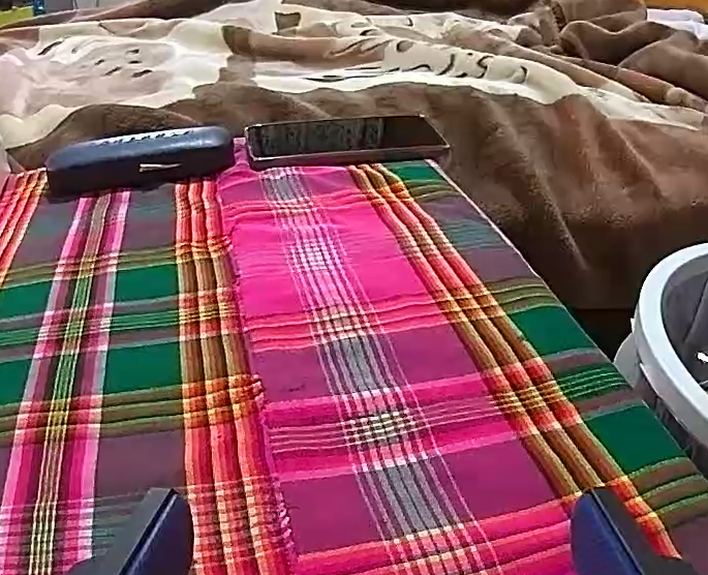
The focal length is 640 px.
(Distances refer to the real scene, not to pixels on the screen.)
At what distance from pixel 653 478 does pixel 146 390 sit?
0.209m

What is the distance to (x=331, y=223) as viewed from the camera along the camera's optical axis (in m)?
0.393

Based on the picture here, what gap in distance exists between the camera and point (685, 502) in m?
0.202

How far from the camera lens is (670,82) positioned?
911 millimetres

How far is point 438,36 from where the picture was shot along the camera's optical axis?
1248 millimetres

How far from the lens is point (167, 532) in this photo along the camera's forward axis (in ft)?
0.332

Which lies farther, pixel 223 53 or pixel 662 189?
pixel 223 53

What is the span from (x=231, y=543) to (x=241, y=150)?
14.21 inches

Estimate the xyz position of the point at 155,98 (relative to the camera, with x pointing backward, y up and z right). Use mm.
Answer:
(-736, 234, -245)

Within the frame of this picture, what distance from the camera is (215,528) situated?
0.656 feet

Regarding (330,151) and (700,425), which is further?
(330,151)

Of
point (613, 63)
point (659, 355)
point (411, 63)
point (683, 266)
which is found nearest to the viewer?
point (659, 355)

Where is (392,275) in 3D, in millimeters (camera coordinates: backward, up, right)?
(-340, 6, 20)

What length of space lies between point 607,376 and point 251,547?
0.169 meters

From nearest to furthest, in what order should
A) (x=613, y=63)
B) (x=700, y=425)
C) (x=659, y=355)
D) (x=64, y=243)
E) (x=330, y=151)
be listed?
(x=700, y=425), (x=659, y=355), (x=64, y=243), (x=330, y=151), (x=613, y=63)

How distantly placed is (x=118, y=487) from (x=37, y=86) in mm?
959

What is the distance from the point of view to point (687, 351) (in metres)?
0.375

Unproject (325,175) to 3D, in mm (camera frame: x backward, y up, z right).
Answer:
(-452, 80, -21)

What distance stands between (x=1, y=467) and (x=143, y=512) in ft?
0.530

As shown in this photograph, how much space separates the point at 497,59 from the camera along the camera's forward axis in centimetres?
87.4

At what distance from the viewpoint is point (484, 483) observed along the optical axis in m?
0.215

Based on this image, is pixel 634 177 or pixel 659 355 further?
pixel 634 177

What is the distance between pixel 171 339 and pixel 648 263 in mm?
644
